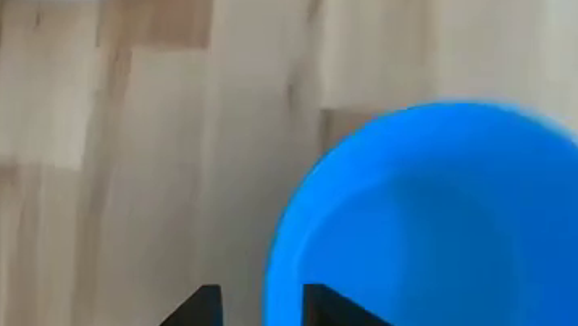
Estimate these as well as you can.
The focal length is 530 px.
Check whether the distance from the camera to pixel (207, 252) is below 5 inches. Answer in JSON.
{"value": false}

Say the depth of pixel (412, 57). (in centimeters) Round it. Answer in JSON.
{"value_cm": 23}

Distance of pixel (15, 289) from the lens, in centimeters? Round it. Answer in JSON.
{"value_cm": 18}

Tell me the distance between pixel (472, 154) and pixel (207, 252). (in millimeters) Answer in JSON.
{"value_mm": 101}

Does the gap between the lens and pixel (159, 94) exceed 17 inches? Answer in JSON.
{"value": false}

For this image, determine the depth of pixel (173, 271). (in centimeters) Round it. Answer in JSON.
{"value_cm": 19}

